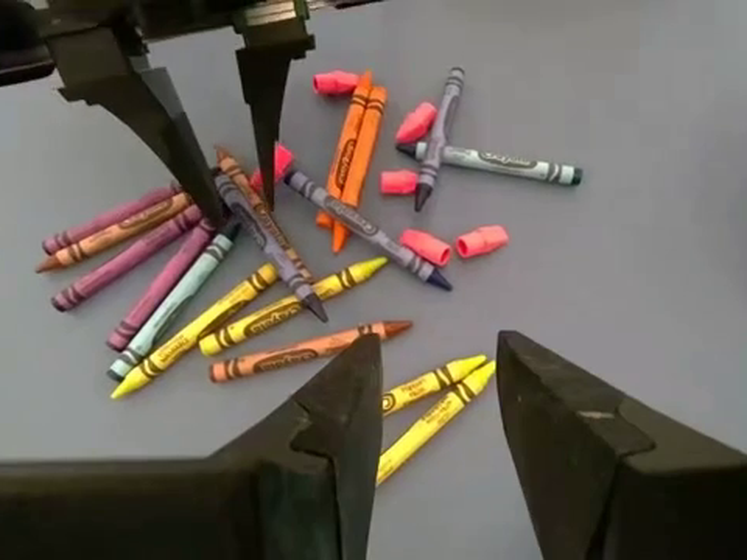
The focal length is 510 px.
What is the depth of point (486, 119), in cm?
26.4
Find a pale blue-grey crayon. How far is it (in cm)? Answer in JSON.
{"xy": [167, 311], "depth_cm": 23.1}
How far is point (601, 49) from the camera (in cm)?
27.5
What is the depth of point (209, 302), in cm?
23.8
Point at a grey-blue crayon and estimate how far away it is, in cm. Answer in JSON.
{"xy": [455, 83], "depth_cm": 26.1}
